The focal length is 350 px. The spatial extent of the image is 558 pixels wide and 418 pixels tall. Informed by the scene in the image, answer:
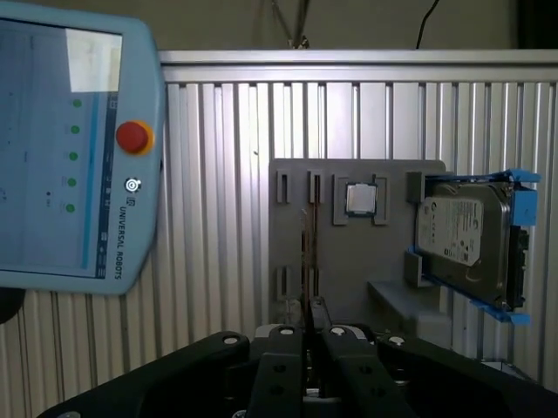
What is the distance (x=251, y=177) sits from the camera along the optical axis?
1.313 feet

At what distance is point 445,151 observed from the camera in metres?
0.41

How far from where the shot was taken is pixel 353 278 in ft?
1.34

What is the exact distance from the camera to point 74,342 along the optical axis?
0.41 meters

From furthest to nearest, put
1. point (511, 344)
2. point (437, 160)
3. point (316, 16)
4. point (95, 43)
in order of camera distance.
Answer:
1. point (316, 16)
2. point (511, 344)
3. point (437, 160)
4. point (95, 43)

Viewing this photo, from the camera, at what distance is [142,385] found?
0.08 m

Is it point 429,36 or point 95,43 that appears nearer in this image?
point 95,43

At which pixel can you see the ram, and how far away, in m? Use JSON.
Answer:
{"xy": [305, 253], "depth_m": 0.393}

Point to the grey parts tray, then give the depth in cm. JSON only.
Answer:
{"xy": [293, 236], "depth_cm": 40.1}

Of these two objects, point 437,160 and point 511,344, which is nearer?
point 437,160

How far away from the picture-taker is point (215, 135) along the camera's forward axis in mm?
396

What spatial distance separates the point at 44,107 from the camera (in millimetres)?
358

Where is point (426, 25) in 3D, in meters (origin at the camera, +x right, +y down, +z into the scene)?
(0.496, -0.632, 1.149)

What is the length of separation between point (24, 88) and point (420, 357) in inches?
17.14

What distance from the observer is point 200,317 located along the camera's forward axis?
1.346ft

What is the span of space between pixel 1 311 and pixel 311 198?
15.03 inches

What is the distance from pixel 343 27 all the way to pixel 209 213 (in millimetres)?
990

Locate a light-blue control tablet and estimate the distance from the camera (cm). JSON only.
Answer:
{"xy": [69, 148], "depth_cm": 36.2}

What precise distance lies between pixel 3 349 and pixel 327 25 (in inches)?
45.68

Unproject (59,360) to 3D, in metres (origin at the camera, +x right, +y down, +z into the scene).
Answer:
(-0.266, 0.178, 0.412)
